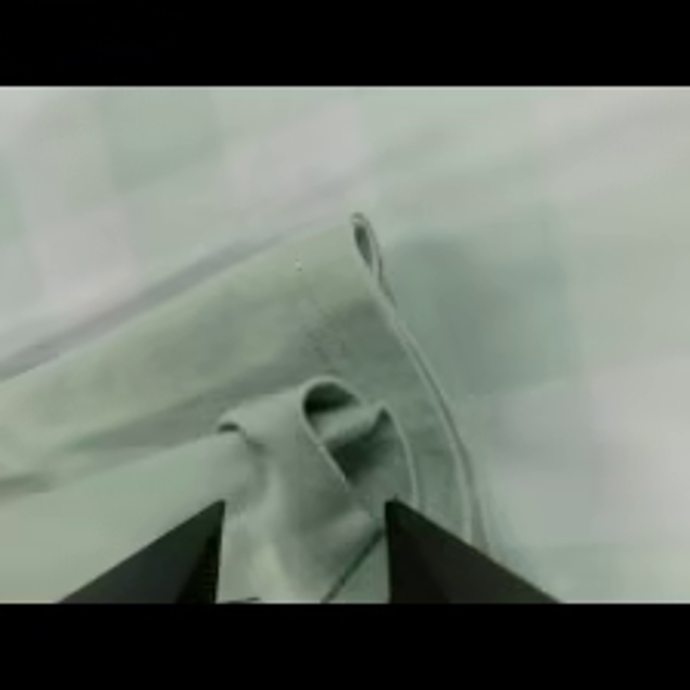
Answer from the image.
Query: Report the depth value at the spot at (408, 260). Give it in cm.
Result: 17.8 centimeters
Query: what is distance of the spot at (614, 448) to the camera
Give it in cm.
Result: 16.3 centimeters
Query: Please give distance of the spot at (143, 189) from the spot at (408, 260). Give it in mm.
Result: 85 millimeters
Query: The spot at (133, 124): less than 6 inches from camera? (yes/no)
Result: no
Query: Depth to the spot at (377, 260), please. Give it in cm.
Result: 18.1 centimeters
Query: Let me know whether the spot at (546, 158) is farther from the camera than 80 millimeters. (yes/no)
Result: yes
